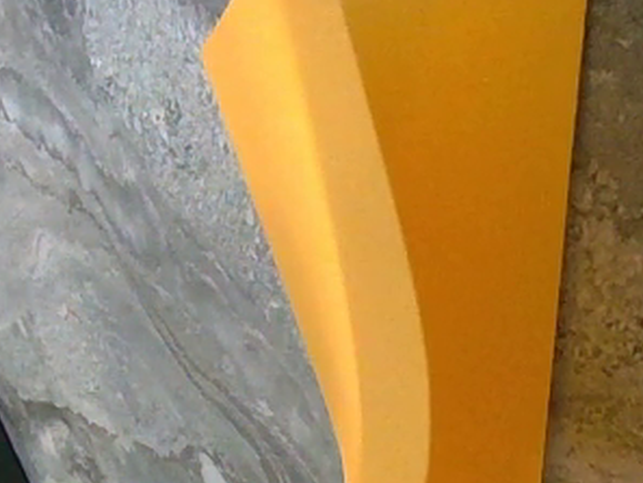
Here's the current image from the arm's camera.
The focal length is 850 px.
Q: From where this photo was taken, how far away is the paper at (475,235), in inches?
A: 4.0 inches
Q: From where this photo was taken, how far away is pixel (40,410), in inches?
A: 16.4 inches
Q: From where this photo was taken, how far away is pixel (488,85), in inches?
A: 3.7 inches
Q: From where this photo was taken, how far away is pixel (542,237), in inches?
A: 3.9 inches
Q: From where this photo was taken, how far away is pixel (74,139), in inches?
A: 9.3 inches
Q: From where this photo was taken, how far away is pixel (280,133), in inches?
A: 5.3 inches
